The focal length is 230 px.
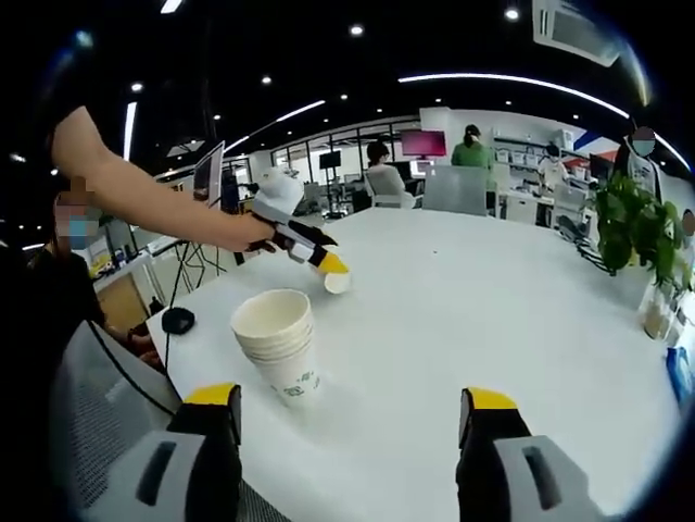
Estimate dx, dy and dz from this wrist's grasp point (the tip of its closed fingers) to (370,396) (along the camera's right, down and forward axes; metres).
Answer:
(0.013, 0.072, 0.100)

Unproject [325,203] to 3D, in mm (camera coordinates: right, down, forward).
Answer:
(-555, -1766, 5109)

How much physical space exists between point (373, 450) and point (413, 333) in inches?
7.09

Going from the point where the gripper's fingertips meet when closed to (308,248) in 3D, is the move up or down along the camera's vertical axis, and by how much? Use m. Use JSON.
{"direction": "up", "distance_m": 0.103}

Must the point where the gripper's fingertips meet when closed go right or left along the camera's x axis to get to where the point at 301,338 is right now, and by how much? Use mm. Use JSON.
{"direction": "left", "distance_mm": 50}

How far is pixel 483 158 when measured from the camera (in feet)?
5.864

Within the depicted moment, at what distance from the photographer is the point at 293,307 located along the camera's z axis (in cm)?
21.4

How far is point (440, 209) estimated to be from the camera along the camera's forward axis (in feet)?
4.835

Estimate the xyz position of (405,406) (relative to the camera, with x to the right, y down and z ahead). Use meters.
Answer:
(0.059, 0.132, 0.210)

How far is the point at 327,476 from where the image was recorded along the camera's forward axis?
5.75 inches

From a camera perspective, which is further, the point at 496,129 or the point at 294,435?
the point at 496,129

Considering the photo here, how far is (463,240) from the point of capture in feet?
2.135

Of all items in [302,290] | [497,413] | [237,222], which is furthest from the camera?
[302,290]

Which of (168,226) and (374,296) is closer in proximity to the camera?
(168,226)

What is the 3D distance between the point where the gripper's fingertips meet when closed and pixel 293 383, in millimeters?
100

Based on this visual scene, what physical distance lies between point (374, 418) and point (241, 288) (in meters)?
0.436

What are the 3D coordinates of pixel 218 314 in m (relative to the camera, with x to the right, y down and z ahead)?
(-0.267, 0.072, 0.412)

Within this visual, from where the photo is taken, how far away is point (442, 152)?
2530mm

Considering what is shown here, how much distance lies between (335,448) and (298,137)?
6.134m

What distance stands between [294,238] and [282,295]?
5.53 inches

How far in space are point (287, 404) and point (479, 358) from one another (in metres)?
0.240

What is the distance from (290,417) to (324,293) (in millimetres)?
268

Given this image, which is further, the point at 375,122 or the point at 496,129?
the point at 375,122

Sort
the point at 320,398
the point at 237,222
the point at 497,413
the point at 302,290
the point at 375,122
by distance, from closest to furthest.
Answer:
the point at 497,413
the point at 320,398
the point at 237,222
the point at 302,290
the point at 375,122

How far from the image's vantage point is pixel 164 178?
4077 millimetres

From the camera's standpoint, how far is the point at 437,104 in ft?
12.084

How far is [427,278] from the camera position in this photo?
0.452m
